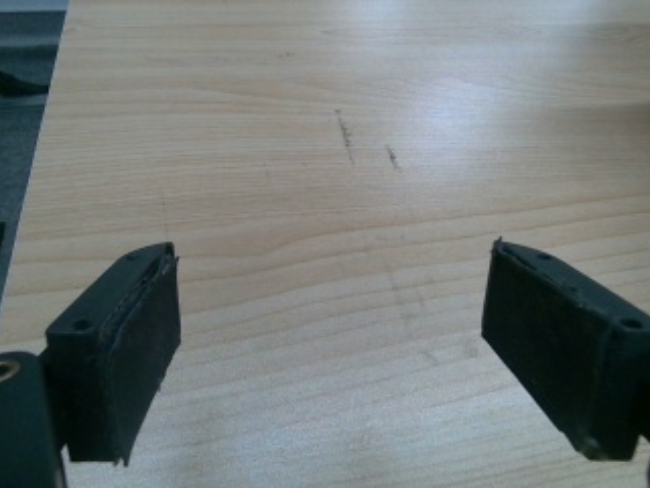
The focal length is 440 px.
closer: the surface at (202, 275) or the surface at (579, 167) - The surface at (202, 275)
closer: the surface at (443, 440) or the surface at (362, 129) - The surface at (443, 440)
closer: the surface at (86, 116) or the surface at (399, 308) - The surface at (399, 308)
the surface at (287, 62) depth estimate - 10.7 inches
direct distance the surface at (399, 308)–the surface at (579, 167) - 5.7 inches
